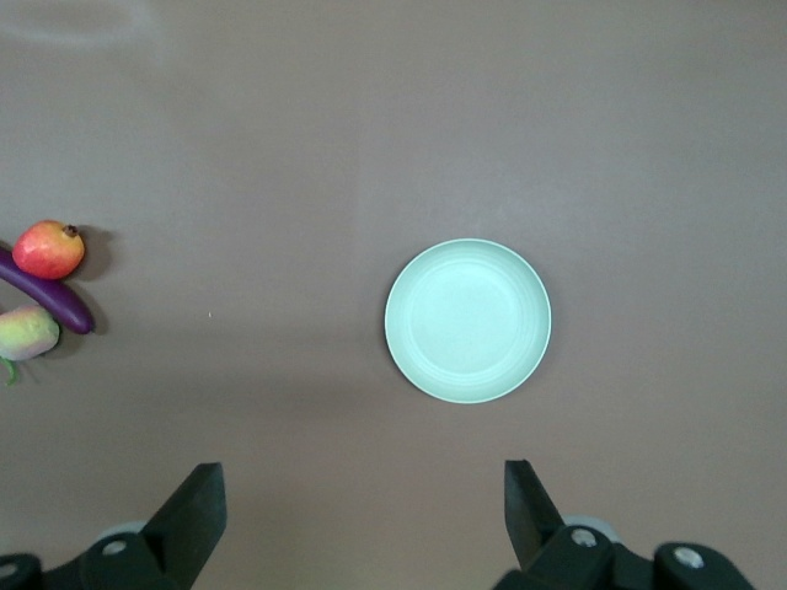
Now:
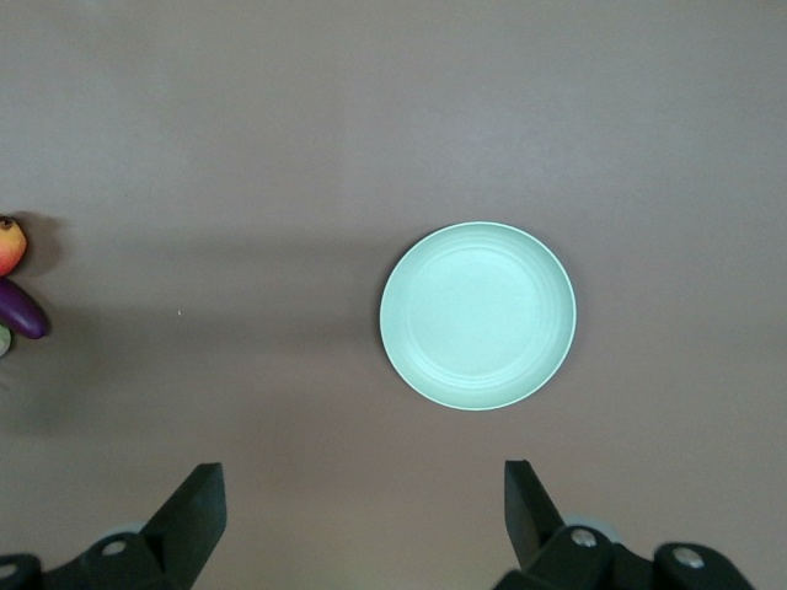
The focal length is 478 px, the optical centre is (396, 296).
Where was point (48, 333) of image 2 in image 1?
[93, 330]
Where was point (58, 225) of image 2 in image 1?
[112, 237]
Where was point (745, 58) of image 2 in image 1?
[676, 117]
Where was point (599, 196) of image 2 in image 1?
[568, 221]
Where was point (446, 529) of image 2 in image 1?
[440, 521]
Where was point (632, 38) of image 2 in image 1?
[589, 99]
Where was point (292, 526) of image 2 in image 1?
[297, 518]
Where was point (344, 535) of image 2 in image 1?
[346, 527]
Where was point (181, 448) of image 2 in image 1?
[200, 440]
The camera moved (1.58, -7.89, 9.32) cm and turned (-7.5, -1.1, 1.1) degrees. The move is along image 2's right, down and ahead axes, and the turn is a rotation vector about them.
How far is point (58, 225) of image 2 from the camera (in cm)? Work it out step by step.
In image 1: (112, 237)
Lens distortion: small
With the camera's turn undone = (112, 237) rotated by (7.5, 1.1, -1.1) degrees = (116, 179)
Shift in x = 116 - 58 = 58 px
Pixels from centre = 116 - 396 = -280 px
Depth = (focal length × move right - pixels from centre × move ahead) / shift = (478 × 1.58 - (-280) × 9.32) / 58 = (755.24 - (-2609.6)) / 58 = 3364.84 / 58 = 58.0 cm
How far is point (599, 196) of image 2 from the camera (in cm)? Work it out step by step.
In image 1: (568, 221)
Lens distortion: small
With the camera's turn undone = (568, 221) rotated by (7.5, 1.1, -1.1) degrees = (582, 151)
Shift in y = 151 - 196 = -45 px
Pixels from centre = 151 - 296 = -145 px
Depth = (focal length × move down - pixels from centre × move ahead) / shift = (478 × (-7.89) - (-145) × 9.32) / (-45) = (-3771.42 - (-1351.4)) / (-45) = -2420.02 / (-45) = 53.8 cm
